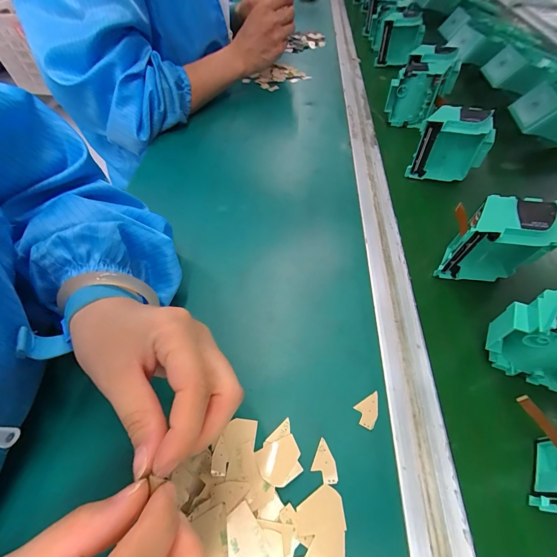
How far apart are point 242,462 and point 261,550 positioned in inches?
1.85

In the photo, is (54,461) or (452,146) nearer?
(54,461)

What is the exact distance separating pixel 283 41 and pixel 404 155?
0.278 metres

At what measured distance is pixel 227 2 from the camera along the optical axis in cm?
51.5

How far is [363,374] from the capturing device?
23.4 centimetres

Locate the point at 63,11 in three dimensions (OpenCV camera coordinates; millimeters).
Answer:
(-265, -328, 363)

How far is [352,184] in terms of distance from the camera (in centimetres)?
36.7

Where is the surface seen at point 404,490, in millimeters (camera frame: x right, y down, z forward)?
(82, 138, 192)

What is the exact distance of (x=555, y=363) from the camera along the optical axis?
0.209 meters

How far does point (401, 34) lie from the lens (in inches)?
21.37

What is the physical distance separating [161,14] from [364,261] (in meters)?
0.470

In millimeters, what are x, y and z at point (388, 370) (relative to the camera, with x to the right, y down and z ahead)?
(87, 73, 233)

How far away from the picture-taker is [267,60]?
0.499m

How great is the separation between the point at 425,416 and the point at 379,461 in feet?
0.154

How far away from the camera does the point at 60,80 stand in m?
0.387

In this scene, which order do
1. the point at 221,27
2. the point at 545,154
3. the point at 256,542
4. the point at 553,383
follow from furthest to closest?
the point at 221,27 > the point at 545,154 > the point at 553,383 > the point at 256,542

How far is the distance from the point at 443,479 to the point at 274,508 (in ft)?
0.365

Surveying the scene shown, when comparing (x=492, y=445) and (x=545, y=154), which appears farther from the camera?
(x=545, y=154)

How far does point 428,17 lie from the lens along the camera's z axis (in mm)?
626

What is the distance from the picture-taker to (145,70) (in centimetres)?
41.8

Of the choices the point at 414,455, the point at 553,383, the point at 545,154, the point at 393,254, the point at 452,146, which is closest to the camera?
the point at 414,455

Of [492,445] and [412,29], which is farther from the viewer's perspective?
[412,29]

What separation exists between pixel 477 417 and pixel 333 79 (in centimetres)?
57.6
